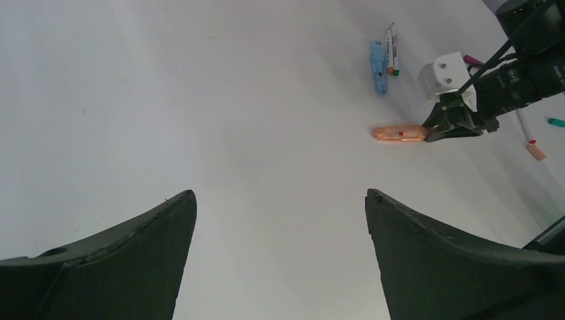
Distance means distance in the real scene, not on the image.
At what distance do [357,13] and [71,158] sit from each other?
21.63 inches

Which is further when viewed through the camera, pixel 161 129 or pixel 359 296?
pixel 161 129

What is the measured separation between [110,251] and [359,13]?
0.620 m

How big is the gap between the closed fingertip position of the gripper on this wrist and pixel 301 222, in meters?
0.249

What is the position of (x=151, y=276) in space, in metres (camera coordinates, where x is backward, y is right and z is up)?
(-0.099, -0.046, -0.040)

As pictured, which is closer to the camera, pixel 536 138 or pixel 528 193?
pixel 528 193

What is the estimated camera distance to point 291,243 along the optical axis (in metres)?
0.376

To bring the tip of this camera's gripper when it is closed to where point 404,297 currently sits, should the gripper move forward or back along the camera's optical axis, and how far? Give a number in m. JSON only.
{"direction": "back", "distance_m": 0.047}

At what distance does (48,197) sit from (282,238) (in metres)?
0.286

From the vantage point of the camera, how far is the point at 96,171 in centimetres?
35.9

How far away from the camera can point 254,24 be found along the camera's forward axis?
50.3 cm

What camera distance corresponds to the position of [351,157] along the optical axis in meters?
0.442

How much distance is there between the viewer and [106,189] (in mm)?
354

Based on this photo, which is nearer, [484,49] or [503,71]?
[503,71]

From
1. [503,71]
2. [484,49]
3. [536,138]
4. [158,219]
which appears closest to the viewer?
[158,219]

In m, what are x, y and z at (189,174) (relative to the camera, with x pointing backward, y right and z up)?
(-0.382, -0.126, -0.018)

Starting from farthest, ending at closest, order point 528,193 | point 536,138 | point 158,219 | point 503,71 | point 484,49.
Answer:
1. point 484,49
2. point 536,138
3. point 528,193
4. point 503,71
5. point 158,219

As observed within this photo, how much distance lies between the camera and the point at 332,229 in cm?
39.4

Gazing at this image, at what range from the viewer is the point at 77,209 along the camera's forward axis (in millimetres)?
339

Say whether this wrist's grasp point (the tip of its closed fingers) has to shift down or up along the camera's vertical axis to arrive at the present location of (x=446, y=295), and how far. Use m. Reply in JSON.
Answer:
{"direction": "down", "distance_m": 0.018}

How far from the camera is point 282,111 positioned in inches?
17.60

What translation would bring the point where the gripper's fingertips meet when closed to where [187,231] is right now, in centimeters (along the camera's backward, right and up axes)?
(1.4, -4.4, -1.5)

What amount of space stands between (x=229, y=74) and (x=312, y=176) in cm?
20.8

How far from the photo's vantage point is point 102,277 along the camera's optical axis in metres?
0.072

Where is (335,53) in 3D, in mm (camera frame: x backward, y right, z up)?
(-515, 93, 194)

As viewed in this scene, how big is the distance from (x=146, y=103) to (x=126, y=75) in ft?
0.184

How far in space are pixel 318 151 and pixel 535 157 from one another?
41.8 centimetres
